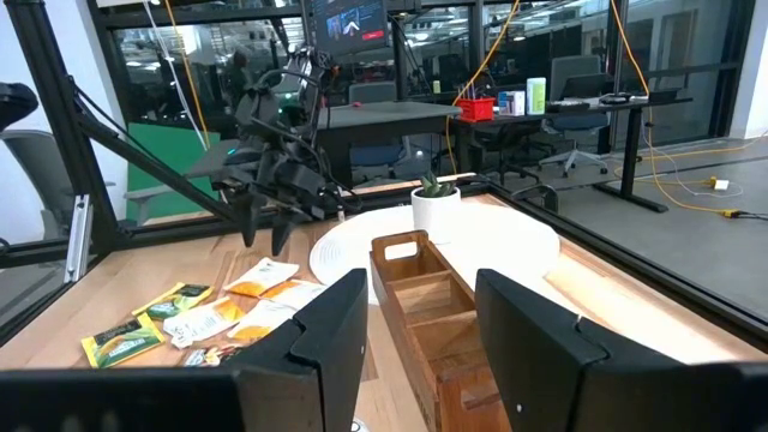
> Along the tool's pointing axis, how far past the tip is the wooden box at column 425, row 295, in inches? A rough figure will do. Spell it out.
Ten inches.
